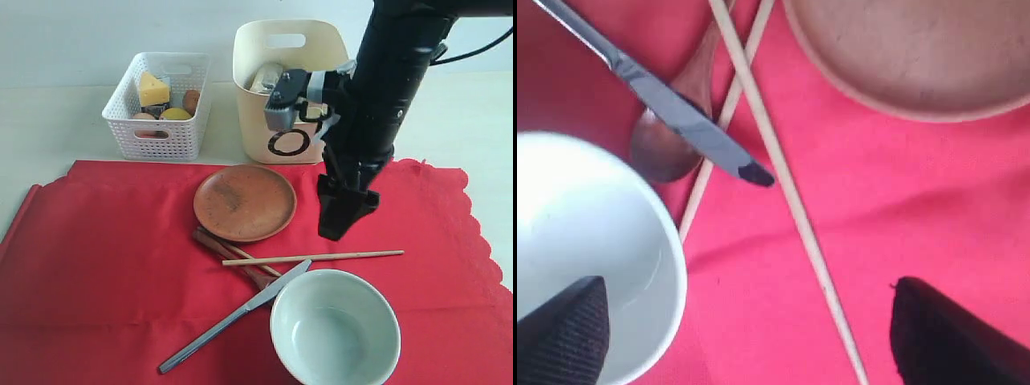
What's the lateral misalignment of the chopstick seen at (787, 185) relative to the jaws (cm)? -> 2.2 right
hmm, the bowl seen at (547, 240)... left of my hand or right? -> left
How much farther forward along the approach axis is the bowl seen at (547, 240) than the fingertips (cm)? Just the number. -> 11.8
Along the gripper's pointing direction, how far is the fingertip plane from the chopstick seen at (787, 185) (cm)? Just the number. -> 11.3
